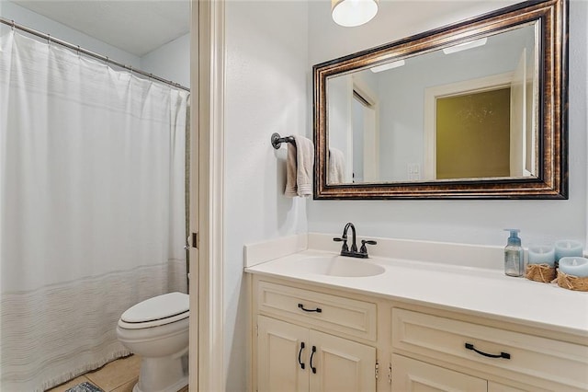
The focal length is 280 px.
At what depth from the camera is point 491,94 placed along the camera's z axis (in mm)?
1251

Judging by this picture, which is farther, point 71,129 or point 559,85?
point 71,129

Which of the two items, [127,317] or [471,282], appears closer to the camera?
[471,282]

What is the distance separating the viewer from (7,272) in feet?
5.07

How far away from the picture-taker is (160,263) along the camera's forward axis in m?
2.23

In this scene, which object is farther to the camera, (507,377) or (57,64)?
(57,64)

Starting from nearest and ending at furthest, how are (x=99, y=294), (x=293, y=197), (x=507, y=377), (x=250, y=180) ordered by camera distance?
(x=507, y=377), (x=250, y=180), (x=293, y=197), (x=99, y=294)

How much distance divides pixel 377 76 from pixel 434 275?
105cm

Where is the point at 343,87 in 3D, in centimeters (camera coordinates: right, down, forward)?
(29, -63, 166)

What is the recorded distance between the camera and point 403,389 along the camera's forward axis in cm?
92

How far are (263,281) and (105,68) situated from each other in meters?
1.85

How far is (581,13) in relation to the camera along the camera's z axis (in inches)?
42.9

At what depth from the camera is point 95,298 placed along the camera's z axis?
1889 millimetres

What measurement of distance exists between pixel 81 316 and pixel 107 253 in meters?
0.41

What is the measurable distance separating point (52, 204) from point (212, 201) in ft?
4.16

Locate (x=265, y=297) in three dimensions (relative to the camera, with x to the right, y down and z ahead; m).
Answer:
(-0.13, 0.44, 1.24)

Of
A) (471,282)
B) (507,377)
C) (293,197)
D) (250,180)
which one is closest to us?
(507,377)

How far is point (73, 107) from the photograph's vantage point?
1.80 m

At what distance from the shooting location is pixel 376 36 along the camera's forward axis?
1541 millimetres

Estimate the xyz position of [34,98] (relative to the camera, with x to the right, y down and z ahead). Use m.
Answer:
(-1.50, -0.57, 1.64)

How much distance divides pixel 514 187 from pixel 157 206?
2.23m

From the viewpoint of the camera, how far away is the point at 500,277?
112 cm

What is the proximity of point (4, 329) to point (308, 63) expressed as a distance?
7.46ft
